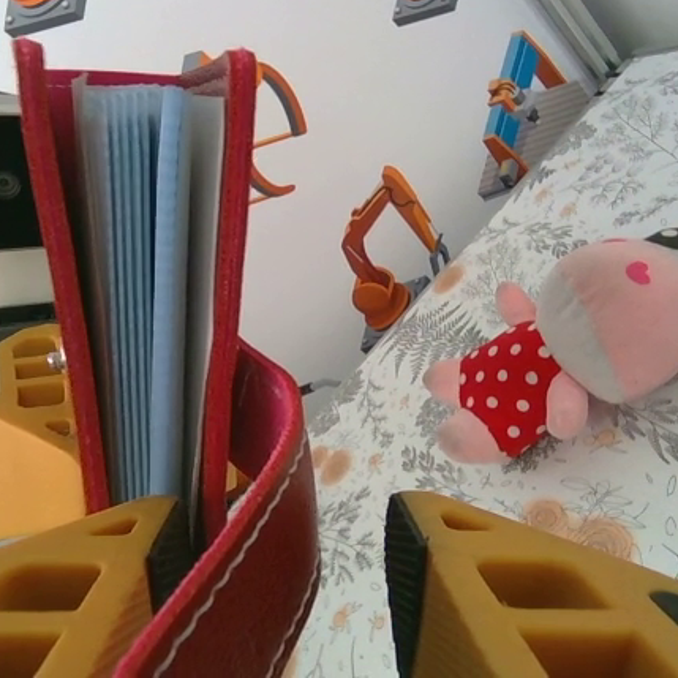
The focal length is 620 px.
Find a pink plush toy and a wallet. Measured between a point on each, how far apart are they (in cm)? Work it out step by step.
Pink plush toy: at (625, 313), depth ≈ 36.7 cm
Wallet: at (231, 621), depth ≈ 6.9 cm
Offset across the image ≈ 20.9 cm
Depth offset = 36.7 - 6.9 = 29.8 cm
Straight-line distance = sqrt(offset across the image^2 + depth offset^2) = sqrt(20.9^2 + 29.8^2) = 36.4 cm
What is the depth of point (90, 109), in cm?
7.9
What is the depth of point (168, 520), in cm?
8.1
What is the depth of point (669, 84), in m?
0.616
